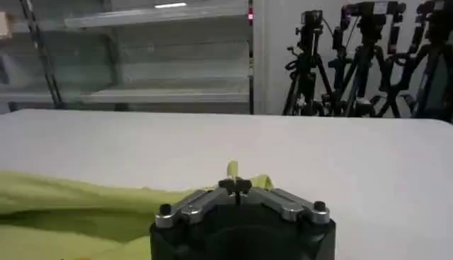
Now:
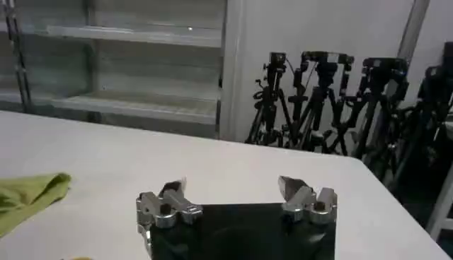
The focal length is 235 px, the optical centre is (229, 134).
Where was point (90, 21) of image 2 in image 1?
[105, 7]
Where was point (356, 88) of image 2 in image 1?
[408, 42]
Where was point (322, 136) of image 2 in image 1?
[369, 102]
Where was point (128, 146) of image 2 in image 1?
[162, 133]
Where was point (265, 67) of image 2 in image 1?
[298, 31]
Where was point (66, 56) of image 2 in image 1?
[87, 49]
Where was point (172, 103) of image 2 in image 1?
[199, 85]
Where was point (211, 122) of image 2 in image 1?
[244, 100]
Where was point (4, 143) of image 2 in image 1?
[36, 142]
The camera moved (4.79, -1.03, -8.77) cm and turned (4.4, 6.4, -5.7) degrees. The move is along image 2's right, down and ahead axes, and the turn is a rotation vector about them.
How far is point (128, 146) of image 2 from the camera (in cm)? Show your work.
Match in image 1: (162, 133)
Lens distortion: small
Without the rotation = (162, 133) rotated by (-4.4, -6.4, 5.7) degrees = (132, 143)
Parallax in x = 132 - 128 = 4 px, too small to triangulate
Estimated depth: about 60.1 cm
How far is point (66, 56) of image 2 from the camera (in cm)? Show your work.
Match in image 1: (87, 49)
Lens distortion: small
Without the rotation = (87, 49) rotated by (-4.4, -6.4, 5.7) degrees = (62, 48)
Parallax in y = 48 - 56 = -8 px, too small to triangulate
Estimated depth: about 132.6 cm
